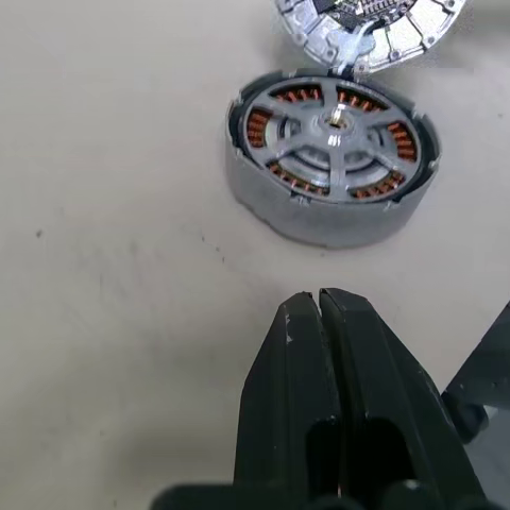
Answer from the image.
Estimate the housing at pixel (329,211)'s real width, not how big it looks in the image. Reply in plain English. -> The width of the housing at pixel (329,211) is 8 cm.
